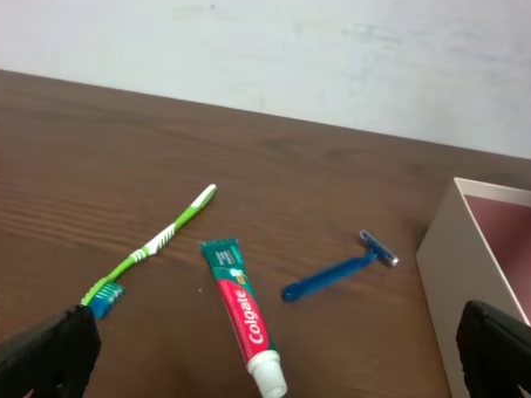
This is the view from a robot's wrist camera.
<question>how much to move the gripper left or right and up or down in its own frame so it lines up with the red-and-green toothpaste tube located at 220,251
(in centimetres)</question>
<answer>In the end effector's frame, pointing the fingers straight at the red-and-green toothpaste tube located at 220,251 calls for a shift of 4.1 cm to the left and 11.8 cm down.</answer>
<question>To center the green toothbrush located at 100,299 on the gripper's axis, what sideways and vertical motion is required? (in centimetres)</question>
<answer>To center the green toothbrush located at 100,299 on the tool axis, the gripper moves 12.1 cm to the left and 11.9 cm down.</answer>
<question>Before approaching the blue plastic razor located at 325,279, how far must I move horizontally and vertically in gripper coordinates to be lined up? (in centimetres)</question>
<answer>The alignment correction needed for the blue plastic razor located at 325,279 in the gripper frame is 4.7 cm to the right and 13.9 cm down.</answer>
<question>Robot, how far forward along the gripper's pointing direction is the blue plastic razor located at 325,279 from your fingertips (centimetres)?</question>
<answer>Approx. 18.5 cm.</answer>
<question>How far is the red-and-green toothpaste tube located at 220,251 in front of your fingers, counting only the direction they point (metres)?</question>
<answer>The red-and-green toothpaste tube located at 220,251 is 0.197 m ahead.</answer>
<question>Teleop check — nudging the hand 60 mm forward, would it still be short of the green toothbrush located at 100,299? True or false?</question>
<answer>True.</answer>
